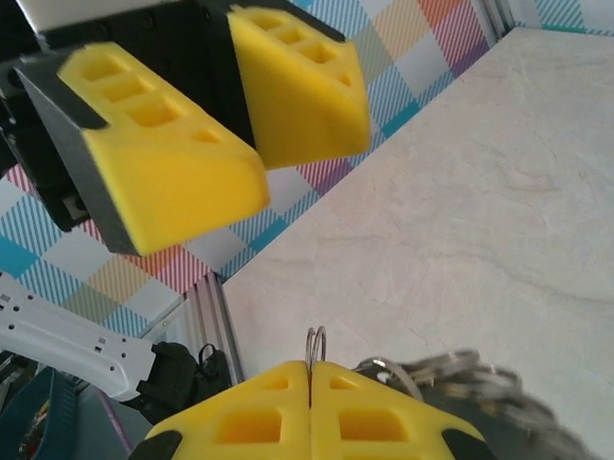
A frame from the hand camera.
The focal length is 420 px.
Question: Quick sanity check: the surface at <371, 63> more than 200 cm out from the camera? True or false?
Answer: False.

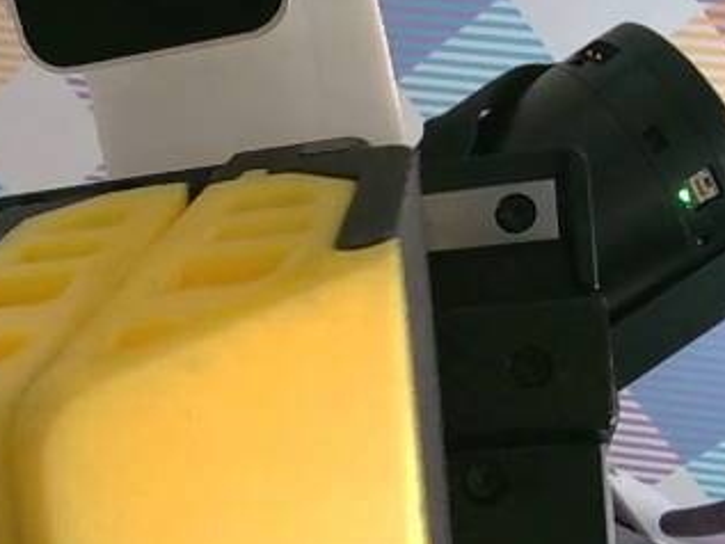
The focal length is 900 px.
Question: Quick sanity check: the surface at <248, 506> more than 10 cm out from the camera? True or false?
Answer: False.

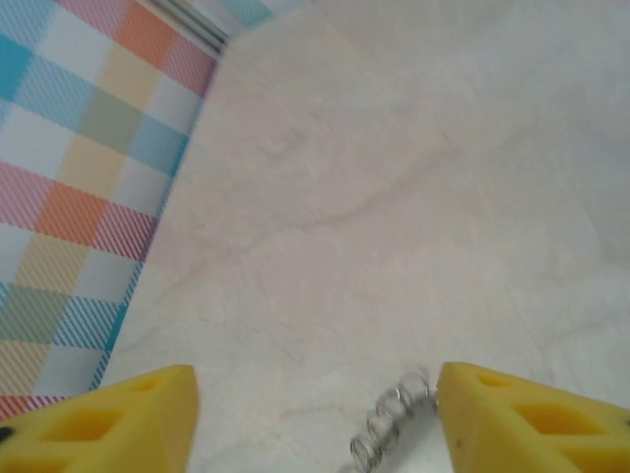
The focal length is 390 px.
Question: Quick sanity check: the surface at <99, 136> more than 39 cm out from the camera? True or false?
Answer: True.

